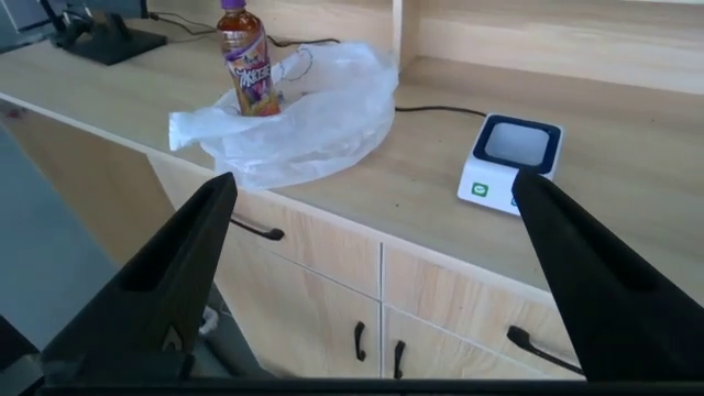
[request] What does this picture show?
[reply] A black gripper is held over a light wooden counter with drawers and cupboards below, where a drink bottle with a purple cap, a white plastic bag and a small white device with a dark blue frame on top are sitting.
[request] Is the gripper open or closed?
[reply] Wide open
[request] What depth would a depth sensor at the camera report for point (56,143)? Answer in centimeters. Leave out the unit.
[reply] 109.2
[request] Which is nearer in depth, point (546,45) or point (286,325)?
[reply] point (546,45)
[request] Of point (415,339) and point (87,95), which lies nearer to the camera?
[reply] point (415,339)
[request] Which of these is closer to the viewer: point (157,56) or the bag seen at (319,110)?
[reply] bag seen at (319,110)
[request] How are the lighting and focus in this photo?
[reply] The lighting is even and fairly soft, and the main objects are clear enough to make out, though fine detail is limited.
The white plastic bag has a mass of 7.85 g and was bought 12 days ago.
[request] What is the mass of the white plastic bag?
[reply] The white plastic bag has a mass of 7.85 g.
